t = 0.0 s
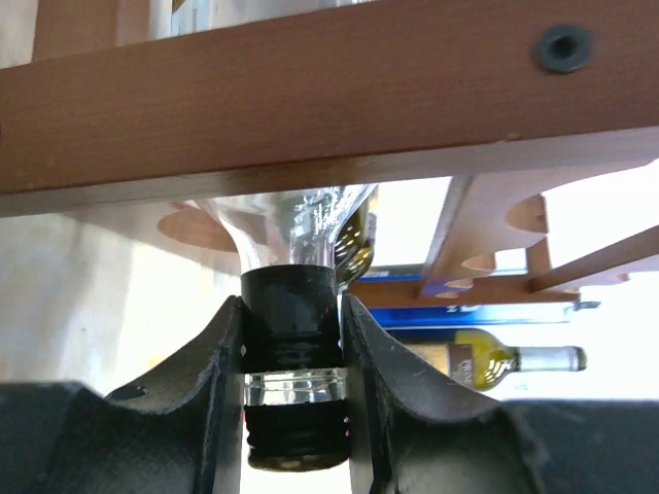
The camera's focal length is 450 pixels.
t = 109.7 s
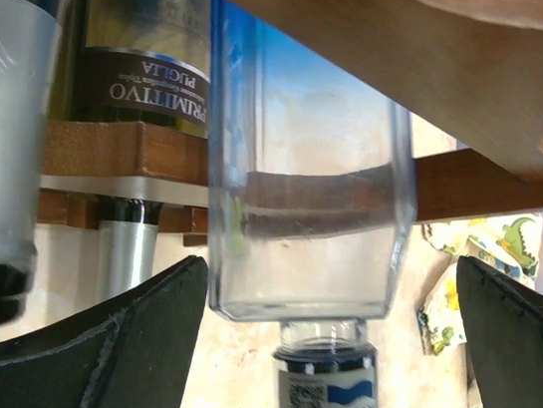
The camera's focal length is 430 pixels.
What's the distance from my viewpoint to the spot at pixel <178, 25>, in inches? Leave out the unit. 8.9
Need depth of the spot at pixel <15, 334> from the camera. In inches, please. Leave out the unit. 9.2
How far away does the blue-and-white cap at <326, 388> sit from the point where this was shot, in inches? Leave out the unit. 4.8
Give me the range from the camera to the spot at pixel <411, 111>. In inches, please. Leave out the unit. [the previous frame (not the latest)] 3.2
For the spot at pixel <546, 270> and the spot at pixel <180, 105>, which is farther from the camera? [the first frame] spot at pixel <546, 270>
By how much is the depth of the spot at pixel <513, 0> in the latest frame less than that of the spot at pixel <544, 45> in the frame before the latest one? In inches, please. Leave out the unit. 1.2
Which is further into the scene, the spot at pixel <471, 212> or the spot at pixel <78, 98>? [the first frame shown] spot at pixel <471, 212>
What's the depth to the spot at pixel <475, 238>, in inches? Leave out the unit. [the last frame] 24.8
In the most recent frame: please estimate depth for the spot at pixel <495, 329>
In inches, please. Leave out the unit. 4.2
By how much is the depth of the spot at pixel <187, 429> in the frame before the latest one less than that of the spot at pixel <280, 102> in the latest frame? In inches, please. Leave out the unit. 2.0
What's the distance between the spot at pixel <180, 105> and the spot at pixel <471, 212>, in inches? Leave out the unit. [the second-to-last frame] 3.8
